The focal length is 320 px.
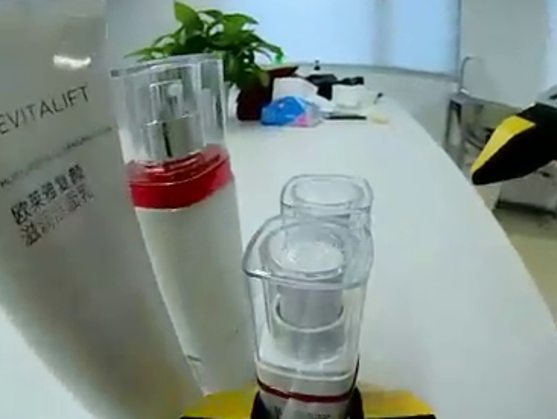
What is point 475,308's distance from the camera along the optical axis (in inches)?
7.96

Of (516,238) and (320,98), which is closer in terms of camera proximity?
(320,98)

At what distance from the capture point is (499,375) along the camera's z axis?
145mm

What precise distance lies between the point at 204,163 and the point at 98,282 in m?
0.056

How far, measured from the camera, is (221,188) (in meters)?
0.112

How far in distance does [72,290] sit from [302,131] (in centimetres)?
70.3

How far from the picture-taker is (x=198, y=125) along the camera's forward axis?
0.108 metres

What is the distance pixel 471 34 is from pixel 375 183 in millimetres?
1991

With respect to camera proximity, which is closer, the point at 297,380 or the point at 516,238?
the point at 297,380

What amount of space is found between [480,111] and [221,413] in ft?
6.875

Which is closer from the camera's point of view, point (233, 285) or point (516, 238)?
point (233, 285)

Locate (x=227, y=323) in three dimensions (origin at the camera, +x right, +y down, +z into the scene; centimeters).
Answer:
(-2.2, 4.7, 12.6)

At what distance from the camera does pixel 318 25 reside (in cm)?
186.0

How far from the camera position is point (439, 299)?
0.708 feet

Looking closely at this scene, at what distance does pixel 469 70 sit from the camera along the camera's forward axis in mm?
1702

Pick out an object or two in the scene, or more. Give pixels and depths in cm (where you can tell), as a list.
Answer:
- big white tube marked REVITALIFT [37,197]: 5.0 cm
- red band [181,183]
- small clear-capped pump bottle [306,334]
- potted plant [210,37]: 76.1 cm

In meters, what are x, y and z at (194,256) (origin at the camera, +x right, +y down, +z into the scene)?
(-0.029, 0.016, 0.107)

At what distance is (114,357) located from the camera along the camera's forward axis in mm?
68
